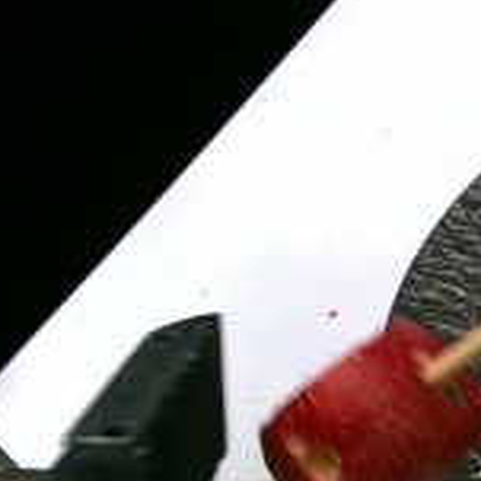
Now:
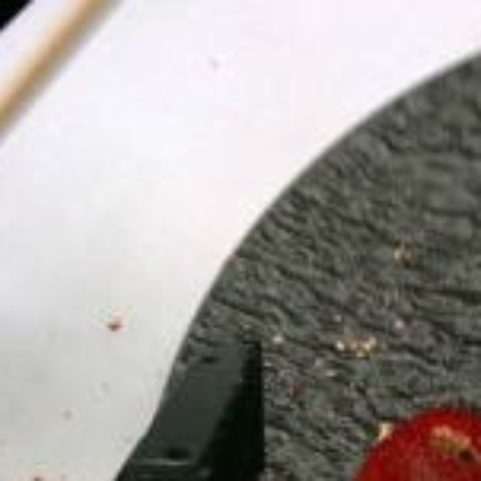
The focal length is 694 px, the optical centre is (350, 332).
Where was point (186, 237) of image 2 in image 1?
[380, 250]
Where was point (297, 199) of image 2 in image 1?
[467, 202]
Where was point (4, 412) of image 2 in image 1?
[254, 383]
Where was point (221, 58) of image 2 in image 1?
[395, 127]
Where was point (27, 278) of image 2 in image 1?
[260, 295]
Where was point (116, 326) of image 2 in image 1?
[334, 314]
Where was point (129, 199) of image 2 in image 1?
[333, 231]
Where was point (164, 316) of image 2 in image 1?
[368, 304]
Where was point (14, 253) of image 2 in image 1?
[248, 280]
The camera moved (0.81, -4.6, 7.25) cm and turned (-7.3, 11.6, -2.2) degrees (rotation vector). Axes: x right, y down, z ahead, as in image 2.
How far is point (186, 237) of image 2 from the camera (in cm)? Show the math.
Match in image 1: (380, 250)
Lens distortion: small
Corrected for the turn = (380, 250) rotated by (7.3, -11.6, 2.2) degrees = (242, 155)
Disparity in y = 155 - 237 = -82 px
Pixels from centre = 155 - 332 = -177 px
Depth = (focal length × move down - pixels from centre × move ahead) / disparity = (694 × (-4.6) - (-177) × 7.25) / (-82) = (-3192.4 - (-1283.25)) / (-82) = -1909.15 / (-82) = 23.3 cm
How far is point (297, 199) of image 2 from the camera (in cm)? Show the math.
Match in image 1: (467, 202)
Lens distortion: small
Corrected for the turn = (467, 202) rotated by (7.3, -11.6, 2.2) degrees = (333, 112)
Disparity in y = 112 - 199 = -87 px
Pixels from centre = 112 - 332 = -220 px
Depth = (focal length × move down - pixels from centre × move ahead) / disparity = (694 × (-4.6) - (-220) × 7.25) / (-87) = (-3192.4 - (-1595)) / (-87) = -1597.4 / (-87) = 18.4 cm
